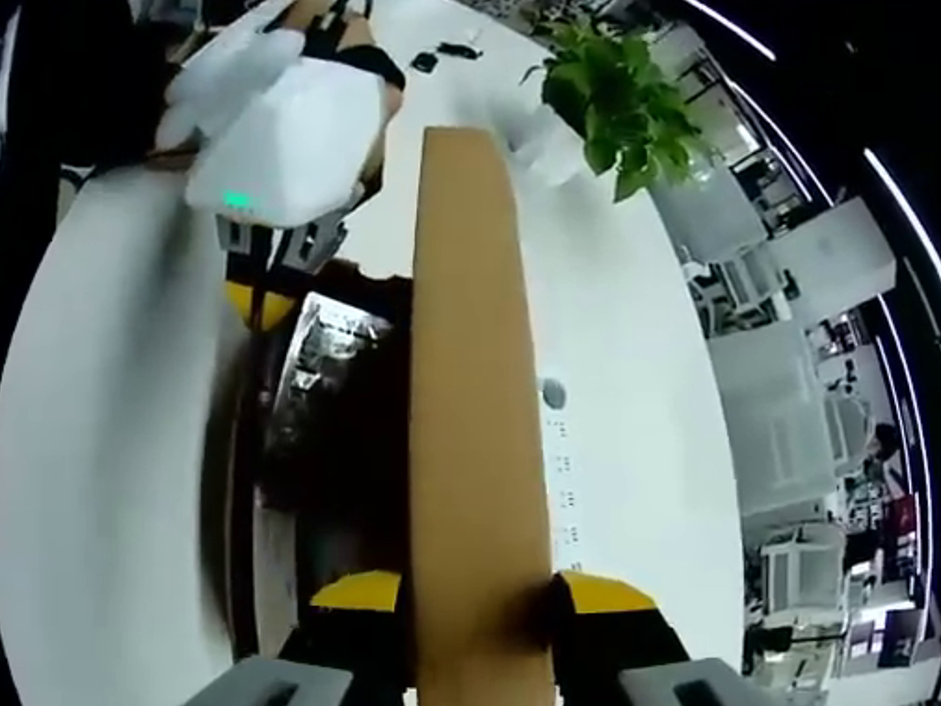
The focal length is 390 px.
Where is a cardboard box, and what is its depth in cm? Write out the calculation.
Position in the image: (478, 493)
Endpoints: (409, 479), (541, 475)
Apparent size = sqrt((541 - 409)^2 + (479 - 475)^2) = 132 px
Physical size: about 3.8 cm
Depth = focal length * physical size / apparent size = 390 * 3.8 / 132 = 11.2 cm
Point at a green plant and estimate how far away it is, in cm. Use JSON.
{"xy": [607, 88], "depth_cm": 42.6}
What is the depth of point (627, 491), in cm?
49.5
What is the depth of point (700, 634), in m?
0.52
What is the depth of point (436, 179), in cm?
15.3
